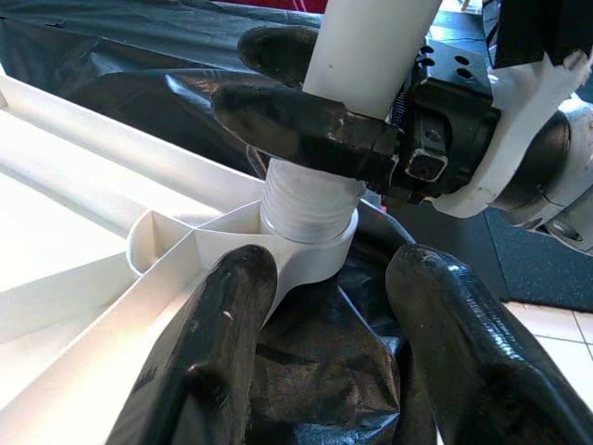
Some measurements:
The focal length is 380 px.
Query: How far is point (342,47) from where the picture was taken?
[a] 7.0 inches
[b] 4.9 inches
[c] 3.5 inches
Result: b
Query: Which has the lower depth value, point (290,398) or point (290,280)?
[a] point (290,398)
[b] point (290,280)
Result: a
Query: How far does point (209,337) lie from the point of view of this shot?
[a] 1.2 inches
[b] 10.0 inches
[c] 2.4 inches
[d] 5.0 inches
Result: c
